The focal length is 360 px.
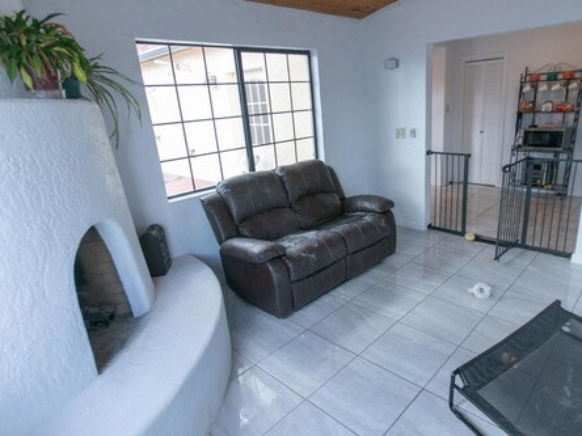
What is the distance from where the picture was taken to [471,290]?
2.98 m

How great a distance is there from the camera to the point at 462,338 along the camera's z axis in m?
2.43

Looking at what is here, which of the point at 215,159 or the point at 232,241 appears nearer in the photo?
the point at 232,241

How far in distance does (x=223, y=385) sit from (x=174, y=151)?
6.88 feet

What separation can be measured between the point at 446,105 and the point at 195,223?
4.70 m

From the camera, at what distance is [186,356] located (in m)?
1.98

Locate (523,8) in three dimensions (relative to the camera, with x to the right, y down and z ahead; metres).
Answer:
(2.10, -1.89, 3.06)

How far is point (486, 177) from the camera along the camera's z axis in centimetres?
602

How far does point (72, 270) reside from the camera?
5.84 ft

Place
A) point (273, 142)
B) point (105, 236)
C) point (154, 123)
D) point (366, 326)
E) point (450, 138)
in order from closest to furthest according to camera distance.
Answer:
point (105, 236)
point (366, 326)
point (154, 123)
point (273, 142)
point (450, 138)

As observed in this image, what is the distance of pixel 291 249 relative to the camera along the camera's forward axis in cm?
298

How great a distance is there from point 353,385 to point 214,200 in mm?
1883

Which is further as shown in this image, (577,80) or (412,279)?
(577,80)

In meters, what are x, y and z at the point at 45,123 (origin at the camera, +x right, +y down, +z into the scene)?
(-1.08, -0.42, 1.75)

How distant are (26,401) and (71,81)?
62.8 inches

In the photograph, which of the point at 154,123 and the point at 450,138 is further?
the point at 450,138

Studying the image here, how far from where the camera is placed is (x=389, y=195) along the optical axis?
4750mm

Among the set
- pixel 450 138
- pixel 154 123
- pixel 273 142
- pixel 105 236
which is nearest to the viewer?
pixel 105 236

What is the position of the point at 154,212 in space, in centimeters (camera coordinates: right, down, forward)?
(-112, -4, 318)

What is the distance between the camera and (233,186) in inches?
132

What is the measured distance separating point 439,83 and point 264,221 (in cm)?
423

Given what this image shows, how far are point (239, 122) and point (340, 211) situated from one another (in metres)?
1.39

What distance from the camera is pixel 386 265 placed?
12.1 ft
